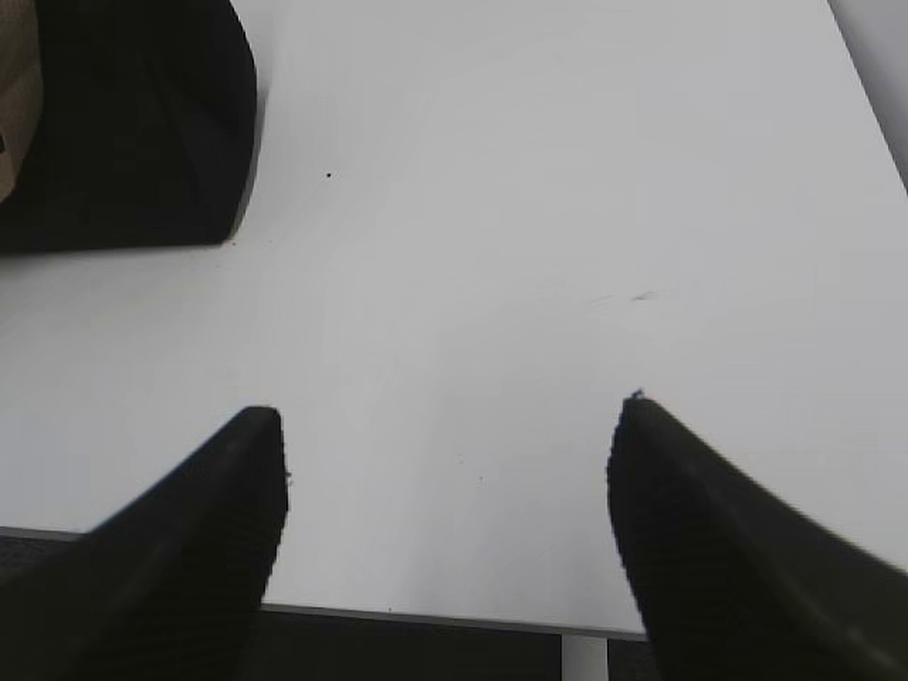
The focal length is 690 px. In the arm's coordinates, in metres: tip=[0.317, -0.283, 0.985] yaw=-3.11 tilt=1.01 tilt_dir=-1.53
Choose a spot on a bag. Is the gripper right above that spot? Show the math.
Bag: at (135, 128)
Where the gripper would land: (450, 667)
Error right in the picture ~ -0.160 m
Error up in the picture ~ 0.238 m
Picture right, in the arm's axes = (cos(yaw), sin(yaw)) = (cos(-3.11), sin(-3.11)) = (-1.000, -0.032)
Picture up, in the arm's axes = (-sin(yaw), cos(yaw)) = (0.032, -1.000)
Move = error right * picture right + error up * picture up = -0.160 * (-1.000, -0.032) + 0.238 * (0.032, -1.000) = (0.168, -0.233) m
New position = tip + move = (0.317, -0.283) + (0.168, -0.233) = (0.485, -0.516) m
Distance to move = sqrt(0.168**2 + (-0.233)**2) = 0.287 m
Lined up (within 0.02 m)? 0.287 >= 0.02, so no
